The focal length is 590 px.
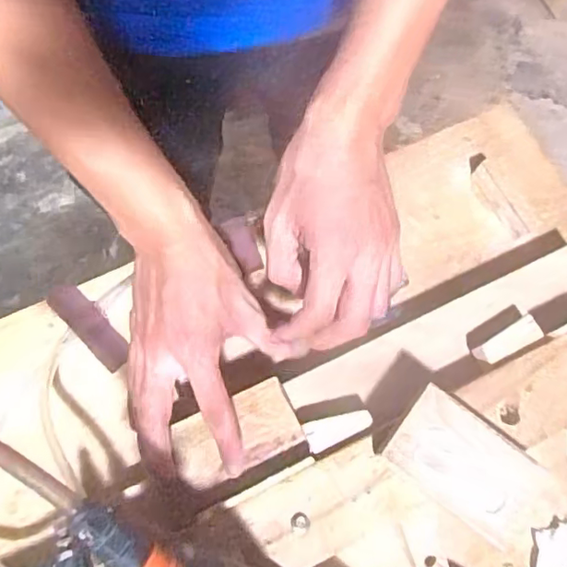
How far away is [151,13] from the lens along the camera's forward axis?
378mm

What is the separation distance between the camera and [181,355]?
15.14 inches

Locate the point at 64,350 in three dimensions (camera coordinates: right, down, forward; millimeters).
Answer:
(-180, 56, 484)

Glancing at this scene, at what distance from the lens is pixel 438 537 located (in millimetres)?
418

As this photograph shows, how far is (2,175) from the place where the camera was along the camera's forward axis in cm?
136.5

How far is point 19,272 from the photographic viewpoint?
4.351ft

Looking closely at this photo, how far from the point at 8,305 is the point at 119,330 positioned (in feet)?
3.080

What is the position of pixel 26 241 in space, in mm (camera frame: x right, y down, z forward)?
(-591, -97, 1345)

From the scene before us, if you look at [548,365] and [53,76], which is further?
[548,365]

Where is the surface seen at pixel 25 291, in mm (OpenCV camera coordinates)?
(-582, 19, 1322)

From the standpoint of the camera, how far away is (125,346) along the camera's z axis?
0.501 metres

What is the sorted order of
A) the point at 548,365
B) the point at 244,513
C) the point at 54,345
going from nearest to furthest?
the point at 244,513 < the point at 548,365 < the point at 54,345

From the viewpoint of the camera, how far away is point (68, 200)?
52.78 inches

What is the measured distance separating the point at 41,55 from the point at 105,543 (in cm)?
26.6

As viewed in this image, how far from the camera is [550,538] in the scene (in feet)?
1.500

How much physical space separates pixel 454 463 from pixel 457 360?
10.4cm

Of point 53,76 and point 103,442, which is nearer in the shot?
point 53,76

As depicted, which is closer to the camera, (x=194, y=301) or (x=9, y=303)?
(x=194, y=301)

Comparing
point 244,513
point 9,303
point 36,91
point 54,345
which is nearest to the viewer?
point 36,91

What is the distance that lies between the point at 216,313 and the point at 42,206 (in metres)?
1.095

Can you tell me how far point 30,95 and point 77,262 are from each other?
102.1 centimetres

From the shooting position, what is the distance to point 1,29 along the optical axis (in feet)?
1.046

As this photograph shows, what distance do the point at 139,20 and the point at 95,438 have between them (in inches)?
12.30
